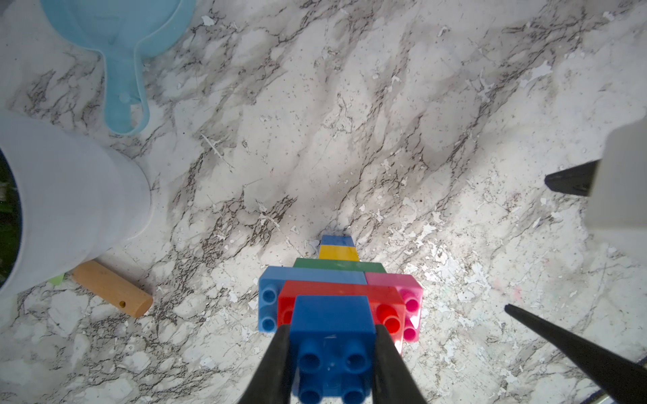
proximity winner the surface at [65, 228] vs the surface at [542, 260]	The surface at [65, 228]
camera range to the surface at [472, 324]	0.25 m
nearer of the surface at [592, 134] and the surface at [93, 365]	The surface at [592, 134]
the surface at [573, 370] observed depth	0.26 m
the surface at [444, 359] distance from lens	0.26 m
